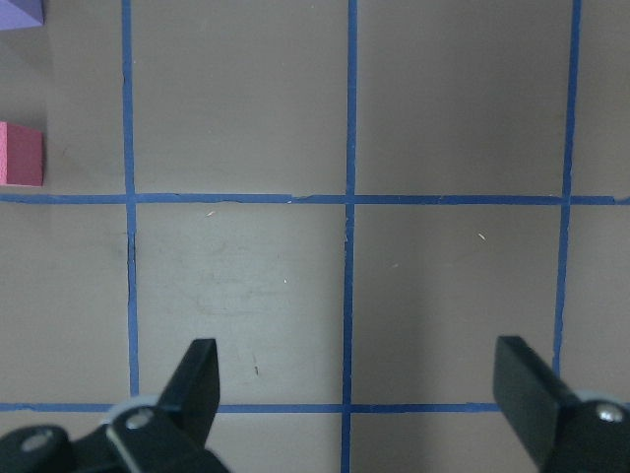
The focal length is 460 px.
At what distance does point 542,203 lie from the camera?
51.2 cm

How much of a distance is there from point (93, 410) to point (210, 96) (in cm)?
37.7

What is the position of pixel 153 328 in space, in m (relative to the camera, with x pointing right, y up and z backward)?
(-0.191, -0.105, -0.516)

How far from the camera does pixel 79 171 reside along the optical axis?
0.500 meters

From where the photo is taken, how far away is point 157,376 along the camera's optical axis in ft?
1.709

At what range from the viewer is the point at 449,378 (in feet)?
1.728

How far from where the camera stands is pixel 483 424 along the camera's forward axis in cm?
53.2

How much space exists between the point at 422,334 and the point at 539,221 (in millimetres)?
182

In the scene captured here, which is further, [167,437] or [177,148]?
[177,148]

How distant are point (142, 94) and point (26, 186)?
163mm

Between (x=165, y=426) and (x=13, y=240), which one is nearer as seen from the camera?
(x=165, y=426)

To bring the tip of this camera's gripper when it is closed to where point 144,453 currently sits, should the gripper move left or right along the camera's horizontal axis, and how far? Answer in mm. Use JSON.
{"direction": "left", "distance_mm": 45}

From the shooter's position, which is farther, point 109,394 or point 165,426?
point 109,394

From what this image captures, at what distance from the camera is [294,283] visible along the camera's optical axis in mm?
515

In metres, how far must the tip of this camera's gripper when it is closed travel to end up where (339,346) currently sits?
0.373

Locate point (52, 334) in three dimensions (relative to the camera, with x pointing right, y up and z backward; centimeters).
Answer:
(-30.3, -11.2, -51.5)

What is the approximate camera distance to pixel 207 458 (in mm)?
80

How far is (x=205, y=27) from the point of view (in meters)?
0.490

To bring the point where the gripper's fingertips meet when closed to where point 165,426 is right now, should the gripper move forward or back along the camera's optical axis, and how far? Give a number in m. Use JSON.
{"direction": "back", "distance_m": 0.061}

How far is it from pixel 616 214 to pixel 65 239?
2.014 feet

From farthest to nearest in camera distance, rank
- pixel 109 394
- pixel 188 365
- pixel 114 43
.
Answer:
pixel 109 394 → pixel 114 43 → pixel 188 365

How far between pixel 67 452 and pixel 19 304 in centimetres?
50.6

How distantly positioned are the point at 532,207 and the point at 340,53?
0.271 m

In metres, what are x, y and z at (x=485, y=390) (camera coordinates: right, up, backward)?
(0.187, -0.179, -0.529)

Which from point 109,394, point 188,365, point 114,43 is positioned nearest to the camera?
point 188,365

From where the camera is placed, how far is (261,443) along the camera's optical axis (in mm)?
529

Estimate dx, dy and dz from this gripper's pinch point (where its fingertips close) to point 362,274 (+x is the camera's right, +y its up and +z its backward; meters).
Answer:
(0.033, -0.005, -0.356)
